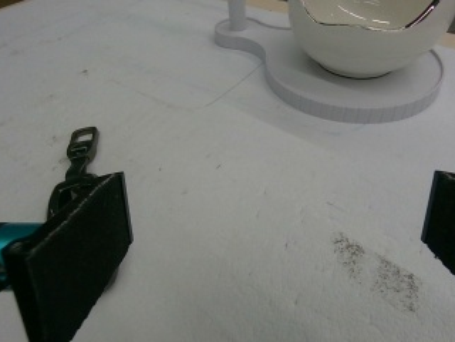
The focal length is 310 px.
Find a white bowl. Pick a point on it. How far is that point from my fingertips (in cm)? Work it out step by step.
Where the fingertips would meet: at (266, 194), depth: about 11.2 cm
White bowl: at (363, 37), depth: about 22.6 cm
Forward = object depth - fingertip depth = 22.6 - 11.2 = 11.4 cm
Right of the fingertips: about 8.0 cm
Down from the fingertips: about -10.7 cm
Distance = sqrt(forward^2 + right^2 + down^2) = sqrt(11.4^2 + 8.0^2 + (-10.7)^2) = 17.6 cm
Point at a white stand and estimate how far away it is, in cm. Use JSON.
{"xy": [384, 99], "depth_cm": 26.0}
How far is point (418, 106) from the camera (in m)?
0.261
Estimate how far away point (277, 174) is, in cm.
22.4
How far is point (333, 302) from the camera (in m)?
0.160
